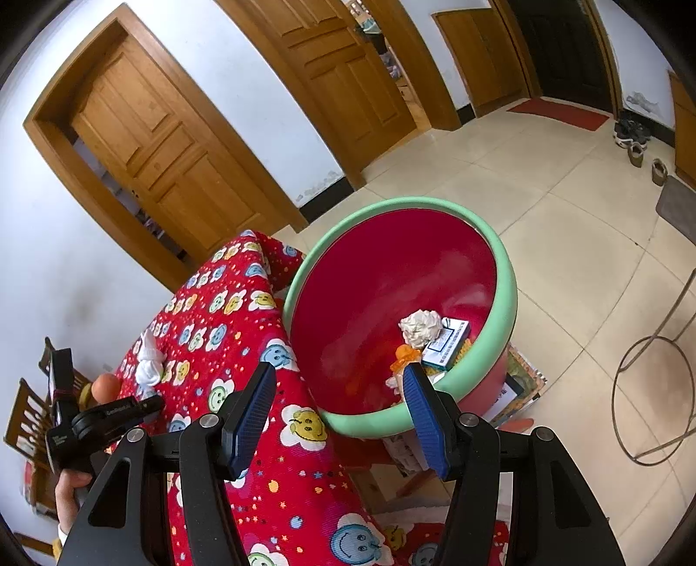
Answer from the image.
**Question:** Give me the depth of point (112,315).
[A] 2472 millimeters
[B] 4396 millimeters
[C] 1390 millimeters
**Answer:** C

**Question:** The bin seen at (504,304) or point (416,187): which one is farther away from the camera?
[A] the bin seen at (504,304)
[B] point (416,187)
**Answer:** B

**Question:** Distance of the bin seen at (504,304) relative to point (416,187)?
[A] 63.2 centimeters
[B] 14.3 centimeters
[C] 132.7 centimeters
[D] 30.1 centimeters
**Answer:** C

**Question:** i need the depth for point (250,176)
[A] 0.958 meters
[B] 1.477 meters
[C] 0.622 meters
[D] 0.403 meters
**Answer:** B

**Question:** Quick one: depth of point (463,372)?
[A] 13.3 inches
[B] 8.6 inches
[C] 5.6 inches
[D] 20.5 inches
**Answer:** C

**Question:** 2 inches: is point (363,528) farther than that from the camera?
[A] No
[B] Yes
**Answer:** B

